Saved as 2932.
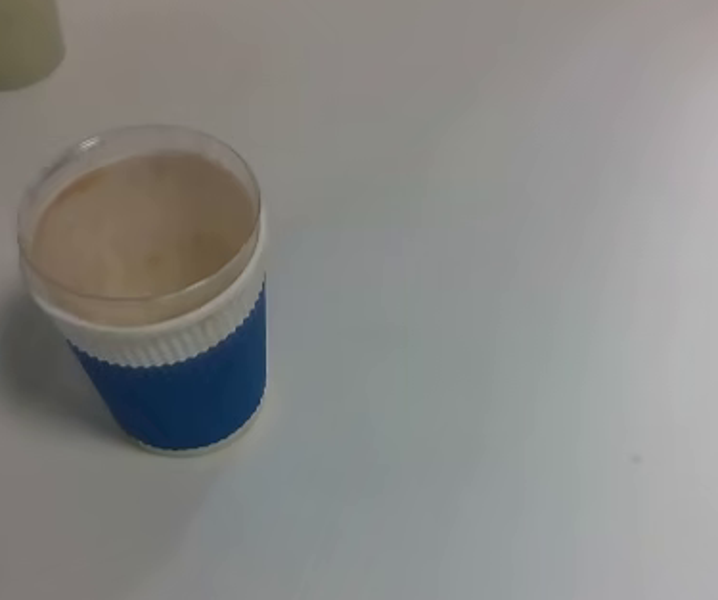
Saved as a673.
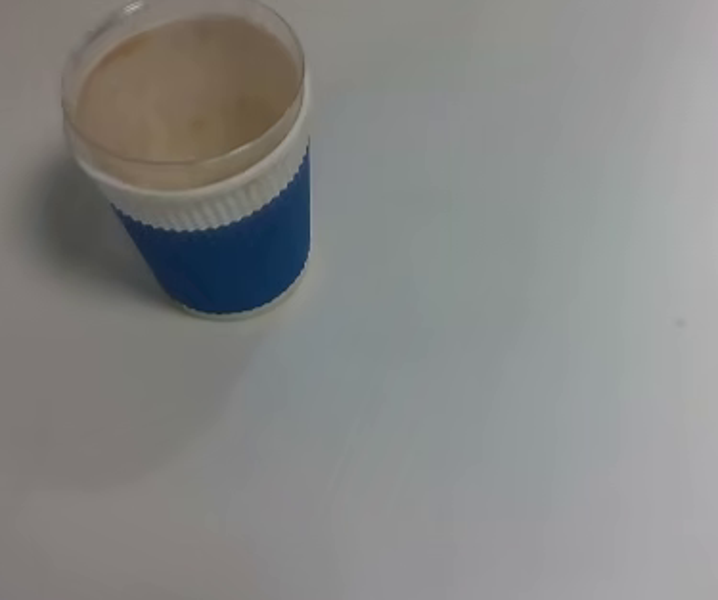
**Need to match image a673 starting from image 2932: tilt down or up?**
down

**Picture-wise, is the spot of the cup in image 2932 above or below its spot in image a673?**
below

